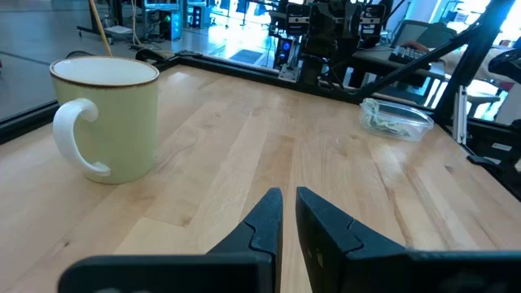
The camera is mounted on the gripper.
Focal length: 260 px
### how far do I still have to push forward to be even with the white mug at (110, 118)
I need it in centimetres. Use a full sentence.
The remaining forward travel before the fingers are even with the white mug at (110, 118) is 15.1 centimetres.

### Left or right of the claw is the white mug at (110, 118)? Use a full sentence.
Relative to my fingers, the white mug at (110, 118) is on my left.

